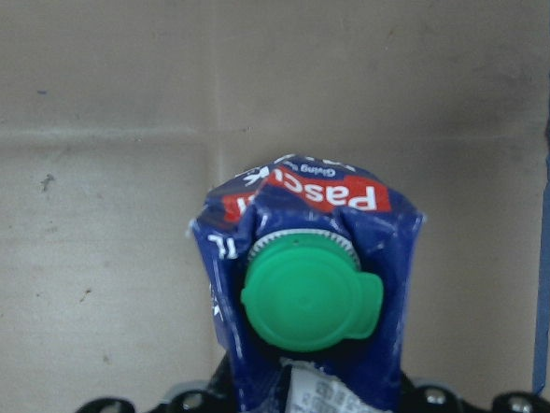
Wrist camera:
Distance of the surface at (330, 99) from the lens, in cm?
about 29.8 cm
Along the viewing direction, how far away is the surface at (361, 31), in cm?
about 29.2 cm
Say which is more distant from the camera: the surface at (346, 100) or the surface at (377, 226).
the surface at (346, 100)
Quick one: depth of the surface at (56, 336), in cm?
about 31.9 cm
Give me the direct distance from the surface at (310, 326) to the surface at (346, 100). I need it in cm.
about 21.9 cm
